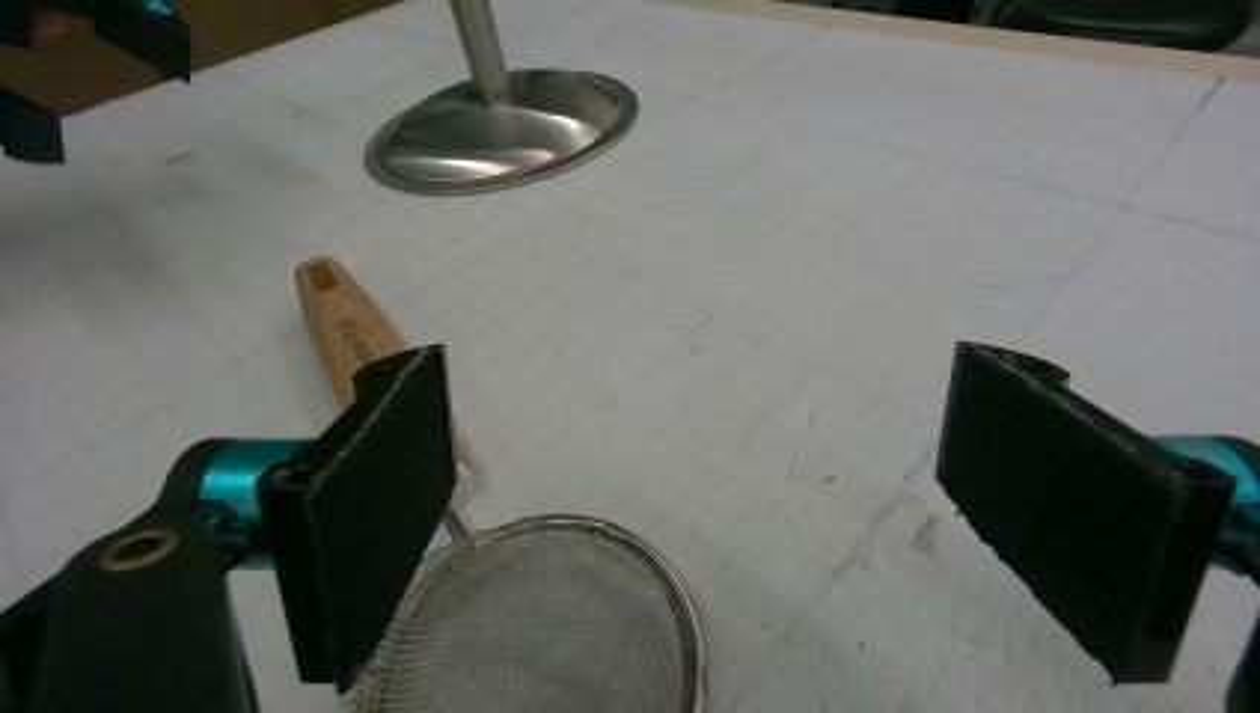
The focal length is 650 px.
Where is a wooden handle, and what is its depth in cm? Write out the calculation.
Pixel: (352, 334)
Edges: (317, 340), (372, 300)
Size in pixels = sqrt((372 - 317)^2 + (340 - 300)^2) = 68 px
Physical size ≈ 2.1 cm
Distance from the camera = focal length * physical size / size in pixels = 650 * 2.1 / 68 = 20.1 cm
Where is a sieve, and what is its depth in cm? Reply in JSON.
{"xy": [545, 622], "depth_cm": 14.4}
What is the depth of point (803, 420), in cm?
17.7
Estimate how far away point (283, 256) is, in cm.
27.9
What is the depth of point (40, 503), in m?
0.191
